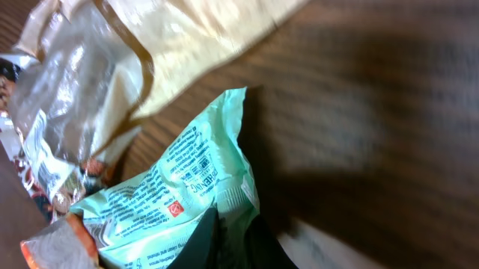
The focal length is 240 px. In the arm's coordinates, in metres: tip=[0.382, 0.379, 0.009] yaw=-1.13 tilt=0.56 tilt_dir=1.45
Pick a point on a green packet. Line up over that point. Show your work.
Green packet: pixel (142, 215)
Where the gripper would land: (256, 204)
Error right in the image ≈ -0.046 m
Error up in the image ≈ -0.005 m
Image right, in the arm's axes = (cos(yaw), sin(yaw)) = (cos(-1.13), sin(-1.13)) = (0.427, -0.904)
Image up, in the arm's axes = (-sin(yaw), cos(yaw)) = (0.904, 0.427)
Move = error right × image right + error up × image up = -0.046 × (0.427, -0.904) + (-0.005) × (0.904, 0.427) = (-0.024, 0.039) m
Target = tip + move = (0.382, 0.379) + (-0.024, 0.039) = (0.358, 0.418) m
Distance to move = √((-0.024)² + 0.039²) = 0.046 m
Lined up to begin with (within 0.02 m)? 0.046 ≥ 0.02, so no
